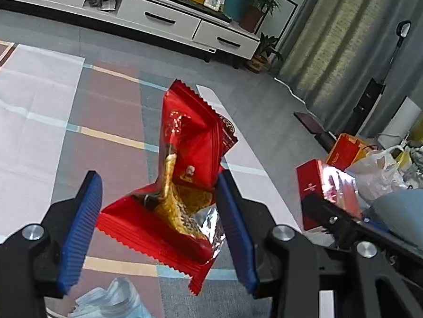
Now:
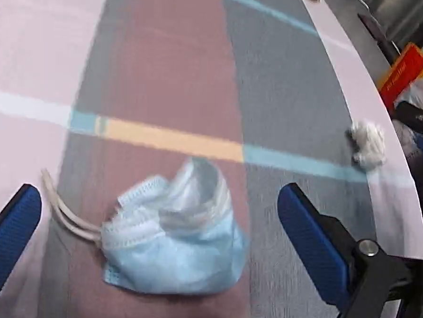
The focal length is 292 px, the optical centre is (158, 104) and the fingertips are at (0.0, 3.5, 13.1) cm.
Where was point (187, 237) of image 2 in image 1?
out of view
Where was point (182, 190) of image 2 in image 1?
[112, 294]
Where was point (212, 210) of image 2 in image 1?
[127, 304]
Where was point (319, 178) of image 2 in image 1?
[221, 281]
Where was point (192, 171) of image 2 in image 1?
[118, 284]
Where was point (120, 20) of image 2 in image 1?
[69, 180]
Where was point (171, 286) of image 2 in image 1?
out of view
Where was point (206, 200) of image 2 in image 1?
[125, 299]
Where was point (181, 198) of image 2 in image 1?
[112, 299]
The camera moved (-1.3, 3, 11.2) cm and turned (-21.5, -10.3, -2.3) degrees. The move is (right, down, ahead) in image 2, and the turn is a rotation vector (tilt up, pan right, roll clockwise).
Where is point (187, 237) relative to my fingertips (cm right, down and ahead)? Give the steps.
Same point in image 1: out of view, so can't triangulate
Estimated depth ≈ 12.1 cm
Right of the camera ≈ 1.3 cm
Down from the camera ≈ 6.0 cm
From the fingertips = (right, down, depth) - fingertips = (1.3, 6.0, 12.1) - (0.0, 3.5, 13.1) = (1.3, 2.5, -1.0) cm
Between the fingers? no
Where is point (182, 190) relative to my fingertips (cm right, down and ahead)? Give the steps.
Same point in image 1: (112, 294)
Lens distortion: too large to triangulate
Estimated depth ≈ 13.8 cm
Right of the camera ≈ 1.2 cm
Down from the camera ≈ 4.2 cm
From the fingertips = (right, down, depth) - fingertips = (1.2, 4.2, 13.8) - (0.0, 3.5, 13.1) = (1.2, 0.7, 0.7) cm
Between the fingers? maybe
